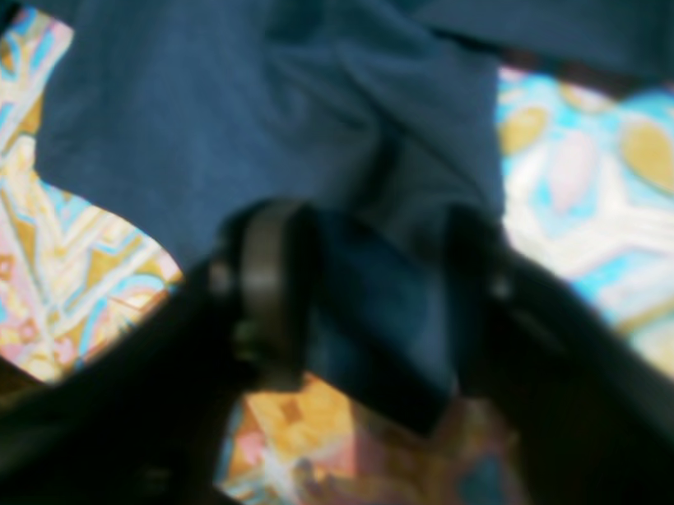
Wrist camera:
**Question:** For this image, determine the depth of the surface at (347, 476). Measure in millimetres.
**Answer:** 136 mm

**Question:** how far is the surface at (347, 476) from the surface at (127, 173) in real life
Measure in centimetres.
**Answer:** 12.2 cm

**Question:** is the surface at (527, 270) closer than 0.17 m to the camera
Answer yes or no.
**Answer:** Yes

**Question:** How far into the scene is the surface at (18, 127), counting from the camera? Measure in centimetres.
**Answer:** 20.4 cm

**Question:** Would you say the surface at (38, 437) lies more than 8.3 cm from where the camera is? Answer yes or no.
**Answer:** No

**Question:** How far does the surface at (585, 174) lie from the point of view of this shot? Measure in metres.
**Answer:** 0.099 m

